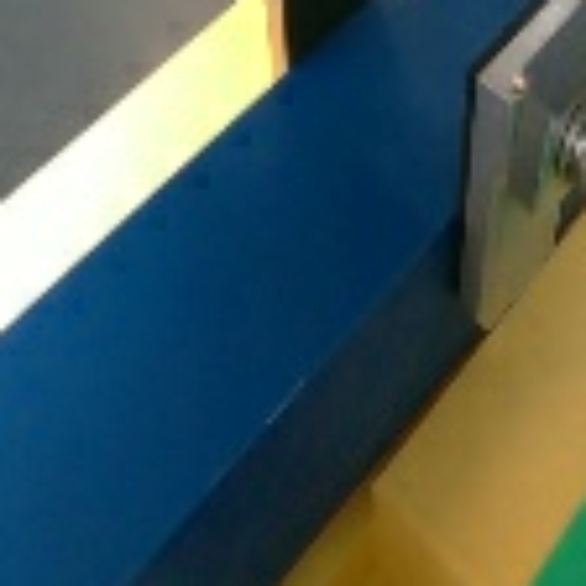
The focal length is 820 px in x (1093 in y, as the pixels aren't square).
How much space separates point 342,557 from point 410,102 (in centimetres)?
6.4

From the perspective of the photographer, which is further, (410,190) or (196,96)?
(196,96)

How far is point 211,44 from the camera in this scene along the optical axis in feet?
0.679

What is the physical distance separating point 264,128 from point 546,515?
0.072 m

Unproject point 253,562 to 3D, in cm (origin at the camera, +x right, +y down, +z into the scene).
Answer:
(-0.6, 3.4, 13.5)

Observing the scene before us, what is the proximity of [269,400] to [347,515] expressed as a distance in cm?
3.6

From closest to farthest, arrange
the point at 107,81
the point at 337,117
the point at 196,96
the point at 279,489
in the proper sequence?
the point at 279,489 < the point at 337,117 < the point at 196,96 < the point at 107,81

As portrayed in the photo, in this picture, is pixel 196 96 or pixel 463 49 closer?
pixel 463 49

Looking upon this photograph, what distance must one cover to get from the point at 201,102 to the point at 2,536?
0.102 m

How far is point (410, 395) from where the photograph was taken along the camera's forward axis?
0.487 ft

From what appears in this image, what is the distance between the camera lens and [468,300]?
0.145 meters

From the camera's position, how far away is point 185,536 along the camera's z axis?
11.6cm

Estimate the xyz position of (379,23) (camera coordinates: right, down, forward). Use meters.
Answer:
(0.017, -0.040, 0.162)

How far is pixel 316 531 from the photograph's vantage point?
0.147m

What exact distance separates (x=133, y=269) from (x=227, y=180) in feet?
0.068

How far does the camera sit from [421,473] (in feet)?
0.470

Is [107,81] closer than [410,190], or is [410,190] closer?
[410,190]

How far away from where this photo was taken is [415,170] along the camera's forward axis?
14.3 cm

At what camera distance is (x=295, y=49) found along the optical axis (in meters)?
0.160

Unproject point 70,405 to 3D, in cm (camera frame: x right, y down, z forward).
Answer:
(-3.3, 1.3, 12.4)

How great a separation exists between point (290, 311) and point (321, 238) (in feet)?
0.041

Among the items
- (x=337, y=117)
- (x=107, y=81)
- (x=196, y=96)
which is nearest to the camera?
(x=337, y=117)

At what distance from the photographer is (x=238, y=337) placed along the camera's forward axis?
0.421ft
